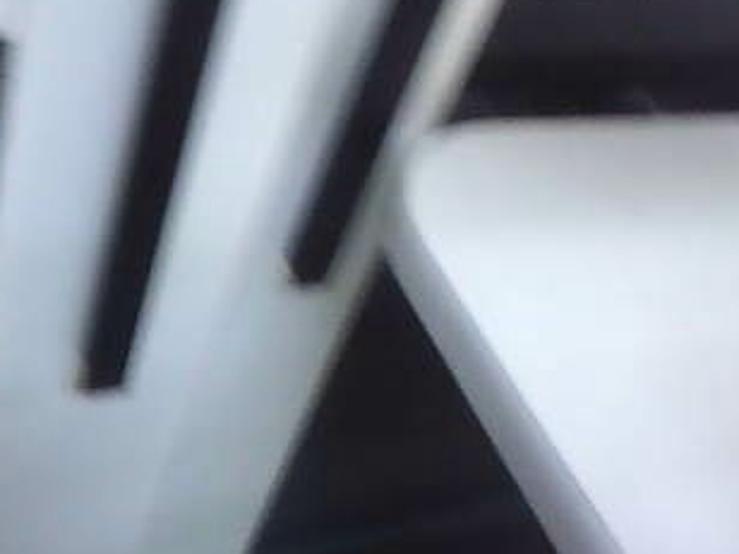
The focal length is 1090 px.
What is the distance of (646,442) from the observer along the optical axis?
0.247 m

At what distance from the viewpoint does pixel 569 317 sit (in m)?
0.270

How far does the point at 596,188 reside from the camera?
0.317 m

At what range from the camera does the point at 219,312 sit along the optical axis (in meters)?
0.351

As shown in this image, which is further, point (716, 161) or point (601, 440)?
point (716, 161)

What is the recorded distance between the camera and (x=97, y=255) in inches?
12.01

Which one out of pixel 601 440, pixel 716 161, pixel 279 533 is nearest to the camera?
pixel 601 440

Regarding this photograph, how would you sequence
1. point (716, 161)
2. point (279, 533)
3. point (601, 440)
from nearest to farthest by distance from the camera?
point (601, 440) → point (716, 161) → point (279, 533)

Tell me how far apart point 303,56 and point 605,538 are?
0.140 m

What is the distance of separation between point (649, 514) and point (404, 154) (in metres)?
0.120

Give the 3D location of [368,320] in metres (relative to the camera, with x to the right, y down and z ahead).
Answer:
(-0.001, 0.015, 0.391)

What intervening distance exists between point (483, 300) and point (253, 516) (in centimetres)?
23.7

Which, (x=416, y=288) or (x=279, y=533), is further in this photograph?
(x=279, y=533)

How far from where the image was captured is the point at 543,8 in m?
0.315

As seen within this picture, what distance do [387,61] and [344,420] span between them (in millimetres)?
191

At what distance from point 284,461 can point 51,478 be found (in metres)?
0.099

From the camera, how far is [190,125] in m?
0.275

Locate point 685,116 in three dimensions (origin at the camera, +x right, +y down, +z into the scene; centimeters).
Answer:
(10.9, -5.6, 38.7)

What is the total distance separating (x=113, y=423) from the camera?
371 millimetres

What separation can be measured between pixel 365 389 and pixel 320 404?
1.9cm

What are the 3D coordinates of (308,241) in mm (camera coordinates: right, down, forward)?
(-19, -11, 337)

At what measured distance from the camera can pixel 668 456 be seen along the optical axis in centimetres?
24.6
